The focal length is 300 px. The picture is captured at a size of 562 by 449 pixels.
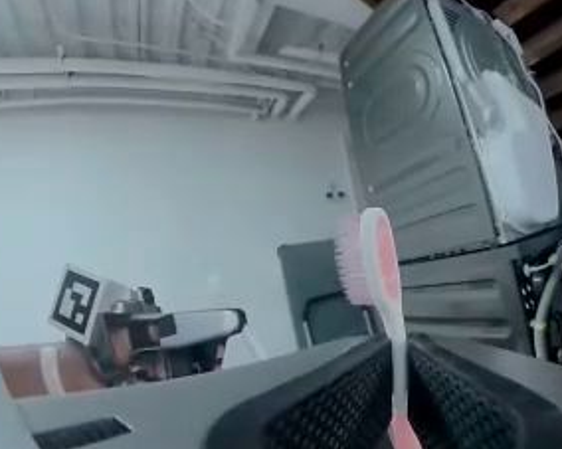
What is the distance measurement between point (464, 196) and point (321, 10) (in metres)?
1.569

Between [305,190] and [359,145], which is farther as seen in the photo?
[305,190]

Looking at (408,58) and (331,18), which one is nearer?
(408,58)

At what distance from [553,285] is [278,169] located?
224.4 cm

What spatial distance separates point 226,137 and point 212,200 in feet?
1.756

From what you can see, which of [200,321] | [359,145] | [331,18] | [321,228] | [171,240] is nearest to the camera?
[200,321]

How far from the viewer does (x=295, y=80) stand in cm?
220.3

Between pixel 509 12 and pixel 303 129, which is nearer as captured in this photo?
pixel 509 12

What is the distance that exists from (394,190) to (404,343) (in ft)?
2.643

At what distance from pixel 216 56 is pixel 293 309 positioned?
1998 mm

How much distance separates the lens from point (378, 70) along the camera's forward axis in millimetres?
849

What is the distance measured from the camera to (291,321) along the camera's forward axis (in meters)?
2.243

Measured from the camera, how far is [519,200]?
1.661ft

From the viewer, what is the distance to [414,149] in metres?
0.737

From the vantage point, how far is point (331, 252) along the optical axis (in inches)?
91.96

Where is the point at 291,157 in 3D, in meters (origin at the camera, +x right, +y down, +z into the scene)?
(0.077, -0.571, 2.597)

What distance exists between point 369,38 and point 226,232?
172.4 centimetres

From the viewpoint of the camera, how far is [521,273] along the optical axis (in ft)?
1.613

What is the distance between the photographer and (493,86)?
59.1 centimetres

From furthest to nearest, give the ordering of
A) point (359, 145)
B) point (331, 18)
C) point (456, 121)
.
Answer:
point (331, 18) → point (359, 145) → point (456, 121)

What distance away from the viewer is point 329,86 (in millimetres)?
2317

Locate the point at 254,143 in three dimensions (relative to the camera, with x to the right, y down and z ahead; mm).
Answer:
(-239, -660, 2537)

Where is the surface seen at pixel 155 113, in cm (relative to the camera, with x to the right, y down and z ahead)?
(-101.9, -81.6, 236.6)
